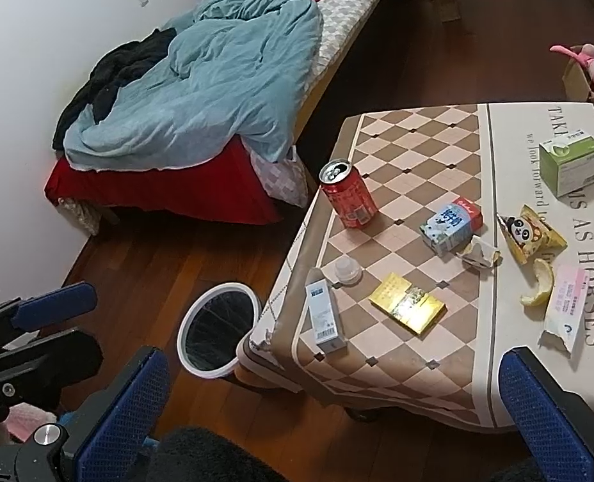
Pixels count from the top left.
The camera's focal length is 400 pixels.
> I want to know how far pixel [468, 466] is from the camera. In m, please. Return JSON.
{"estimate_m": 0.71}
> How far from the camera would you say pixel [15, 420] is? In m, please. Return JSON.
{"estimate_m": 0.73}
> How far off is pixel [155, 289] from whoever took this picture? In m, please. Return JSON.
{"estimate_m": 1.60}
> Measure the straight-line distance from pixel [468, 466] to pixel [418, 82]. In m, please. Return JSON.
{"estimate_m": 1.56}
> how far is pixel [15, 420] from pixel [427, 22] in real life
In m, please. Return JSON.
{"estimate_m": 2.64}
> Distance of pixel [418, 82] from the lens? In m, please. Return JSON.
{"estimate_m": 1.66}
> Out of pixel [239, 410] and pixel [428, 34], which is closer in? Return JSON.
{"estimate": "pixel [239, 410]"}
